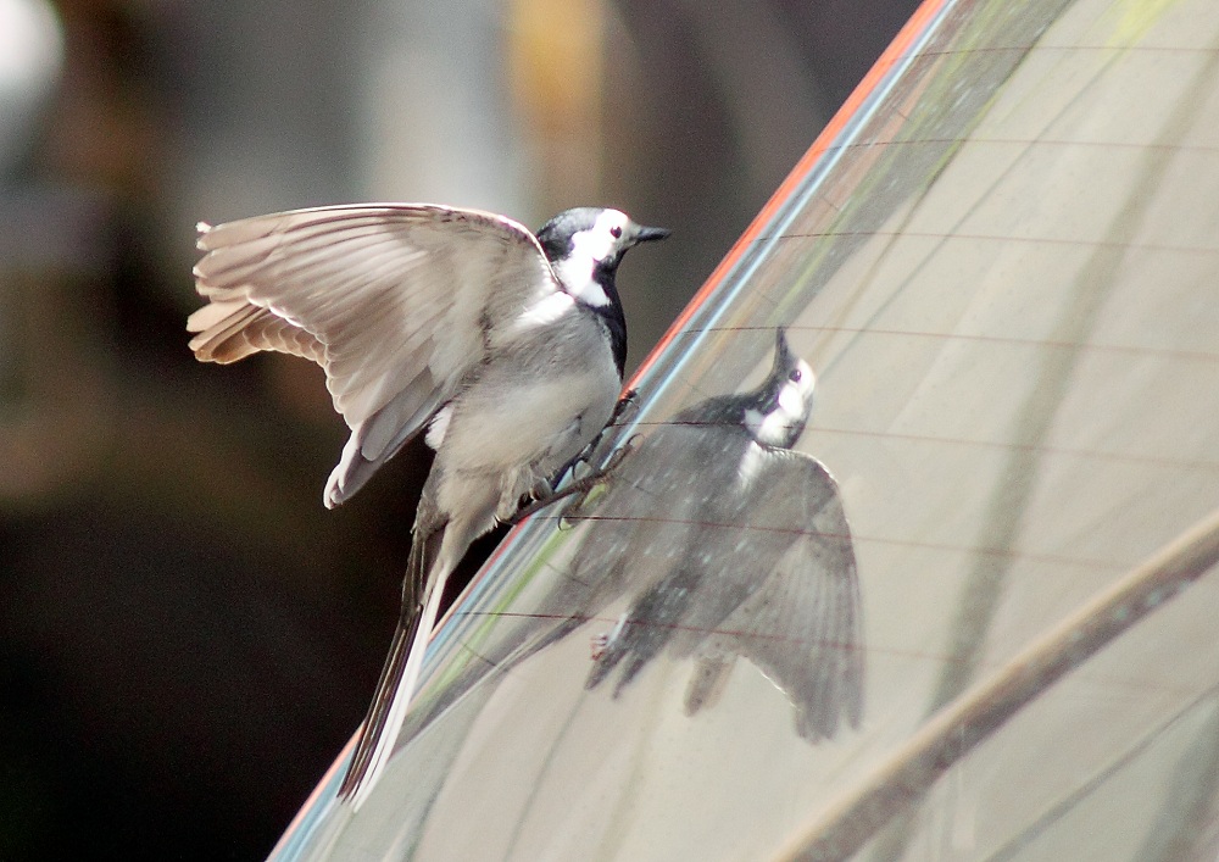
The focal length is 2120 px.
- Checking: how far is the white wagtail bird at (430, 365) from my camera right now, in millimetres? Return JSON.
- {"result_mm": 564}
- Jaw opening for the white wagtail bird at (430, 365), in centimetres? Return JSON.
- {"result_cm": 11.4}
